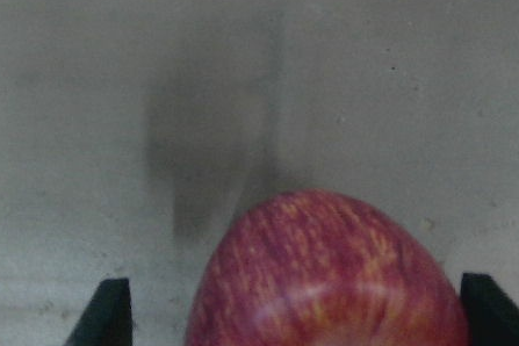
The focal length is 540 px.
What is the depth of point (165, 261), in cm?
16.7
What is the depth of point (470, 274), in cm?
14.1
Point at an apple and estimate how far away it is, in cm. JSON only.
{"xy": [317, 286], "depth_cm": 11.1}
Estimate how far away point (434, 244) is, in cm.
17.0
